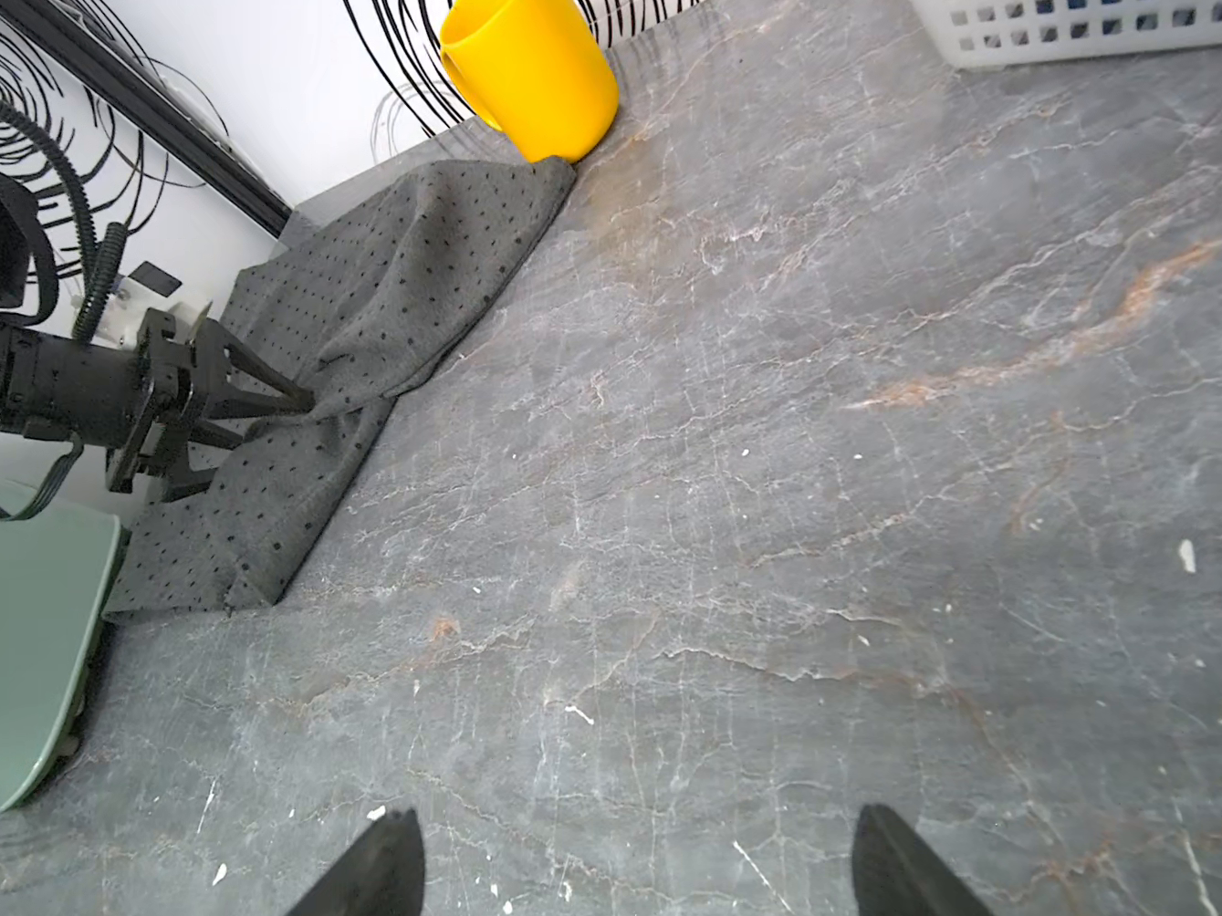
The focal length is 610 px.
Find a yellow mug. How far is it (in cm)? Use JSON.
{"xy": [520, 55], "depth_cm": 37.4}
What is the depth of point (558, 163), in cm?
42.9
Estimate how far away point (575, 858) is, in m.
0.23
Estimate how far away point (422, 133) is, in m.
0.65
